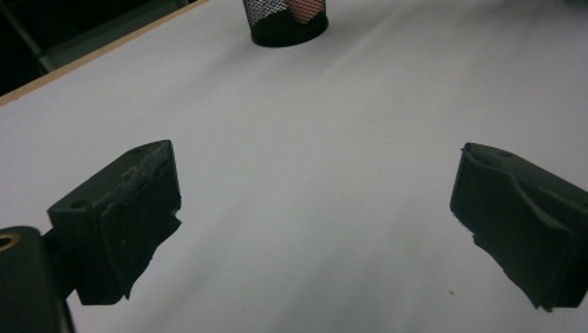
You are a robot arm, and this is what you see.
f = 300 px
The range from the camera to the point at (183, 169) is 19.7 cm.
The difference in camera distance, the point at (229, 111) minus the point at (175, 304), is 10.2 cm.
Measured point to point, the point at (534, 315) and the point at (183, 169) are 19.0 cm apart.
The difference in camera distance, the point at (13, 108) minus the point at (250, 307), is 17.9 cm.
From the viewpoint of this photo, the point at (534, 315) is 10.9 cm away.
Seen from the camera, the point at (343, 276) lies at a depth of 13.0 cm.
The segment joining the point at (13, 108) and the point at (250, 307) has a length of 34.5 cm.
